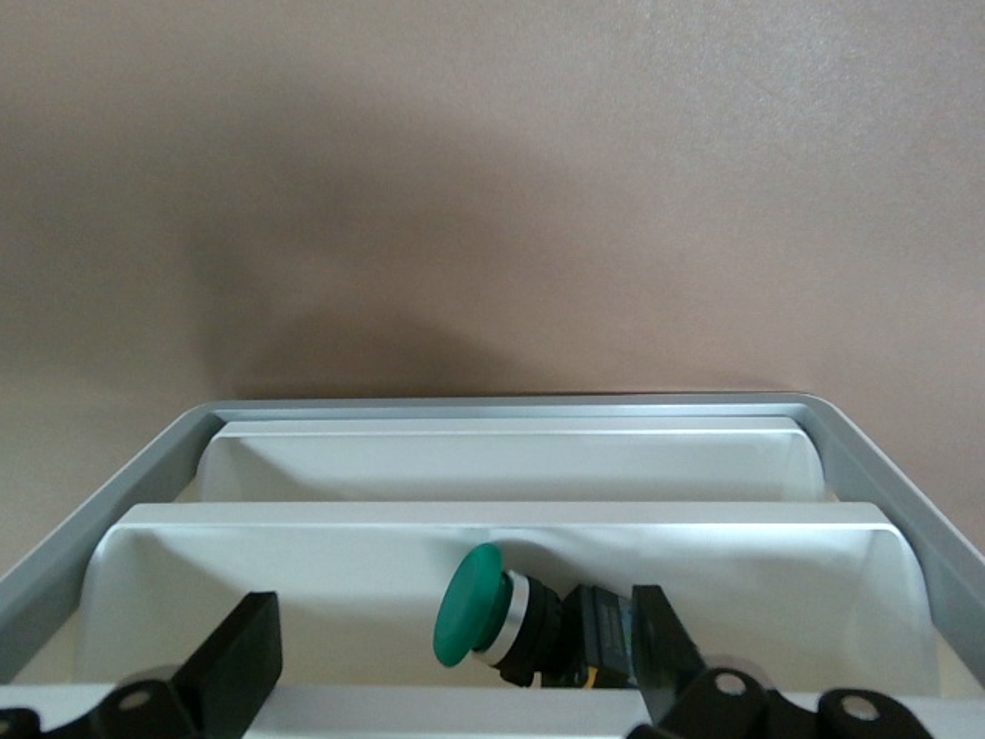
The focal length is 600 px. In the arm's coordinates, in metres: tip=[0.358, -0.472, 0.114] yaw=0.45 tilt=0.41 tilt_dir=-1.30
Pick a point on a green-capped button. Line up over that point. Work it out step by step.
Green-capped button: pixel (480, 588)
Spot straight below the gripper: (459, 601)
Offset right in the picture ≈ 0.005 m
Offset up in the picture ≈ -0.007 m, ignoring height (the point only appears above the landing spot because of the viewpoint)
Picture right, in the arm's axes = (cos(yaw), sin(yaw)) = (cos(0.45), sin(0.45)) = (0.900, 0.435)
Picture up, in the arm's axes = (-sin(yaw), cos(yaw)) = (-0.435, 0.900)
Move = offset right · picture right + offset up · picture up = 0.005 · (0.900, 0.435) + (-0.007) · (-0.435, 0.900) = (0.008, -0.004) m
New position = tip + move = (0.358, -0.472) + (0.008, -0.004) = (0.366, -0.476) m
Distance to move = √(0.008² + (-0.004)²) = 0.009 m
Lined up already (within 0.02 m)? 0.009 < 0.02, so yes
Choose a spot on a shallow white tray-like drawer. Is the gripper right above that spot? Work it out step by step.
Shallow white tray-like drawer: pixel (754, 458)
Spot straight below the gripper: (459, 601)
Offset right in the picture ≈ 0.109 m
Offset up in the picture ≈ -0.015 m, ignoring height (the point only appears above the landing spot because of the viewpoint)
Picture right, in the arm's axes = (cos(yaw), sin(yaw)) = (cos(0.45), sin(0.45)) = (0.900, 0.435)
Picture up, in the arm's axes = (-sin(yaw), cos(yaw)) = (-0.435, 0.900)
Move = offset right · picture right + offset up · picture up = 0.109 · (0.900, 0.435) + (-0.015) · (-0.435, 0.900) = (0.105, 0.034) m
New position = tip + move = (0.358, -0.472) + (0.105, 0.034) = (0.463, -0.438) m
Distance to move = √(0.105² + 0.034²) = 0.110 m
Lined up (within 0.02 m)? 0.110 ≥ 0.02, so no
